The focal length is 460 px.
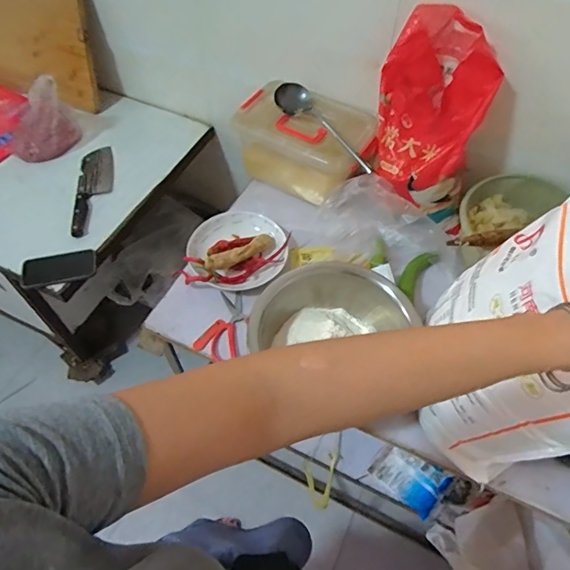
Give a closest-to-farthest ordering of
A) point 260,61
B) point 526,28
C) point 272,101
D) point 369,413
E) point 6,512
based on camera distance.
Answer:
1. point 6,512
2. point 369,413
3. point 526,28
4. point 272,101
5. point 260,61

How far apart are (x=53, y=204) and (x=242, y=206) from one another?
48.3 centimetres

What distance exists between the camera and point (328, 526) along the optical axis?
135.4 centimetres

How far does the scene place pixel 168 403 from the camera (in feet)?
1.023

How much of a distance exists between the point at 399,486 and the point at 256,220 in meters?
0.691

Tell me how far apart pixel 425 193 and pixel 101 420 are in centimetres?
78.4

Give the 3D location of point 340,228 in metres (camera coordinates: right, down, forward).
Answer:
(0.112, -0.113, 0.921)

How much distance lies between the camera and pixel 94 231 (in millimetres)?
1076

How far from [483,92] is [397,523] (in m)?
1.181

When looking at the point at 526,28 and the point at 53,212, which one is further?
the point at 53,212

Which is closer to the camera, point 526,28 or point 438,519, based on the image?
point 526,28

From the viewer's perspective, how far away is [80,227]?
1.071 m

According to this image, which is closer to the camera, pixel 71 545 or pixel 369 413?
pixel 71 545

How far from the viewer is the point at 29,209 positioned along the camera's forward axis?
116.3 cm

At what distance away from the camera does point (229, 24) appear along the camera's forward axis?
135.9 cm

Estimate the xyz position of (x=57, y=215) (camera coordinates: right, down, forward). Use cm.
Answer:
(-55.0, -16.9, 112.5)

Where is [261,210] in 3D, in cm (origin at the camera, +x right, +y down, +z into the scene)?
(-5.2, -16.9, 104.8)

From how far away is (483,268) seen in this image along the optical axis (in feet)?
2.040

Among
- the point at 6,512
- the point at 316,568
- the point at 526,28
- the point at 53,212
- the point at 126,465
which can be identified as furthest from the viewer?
the point at 316,568

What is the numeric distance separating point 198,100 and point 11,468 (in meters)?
1.509

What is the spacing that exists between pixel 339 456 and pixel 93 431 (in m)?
0.948

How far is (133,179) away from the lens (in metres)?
1.237

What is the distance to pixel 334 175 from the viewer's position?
0.954 m
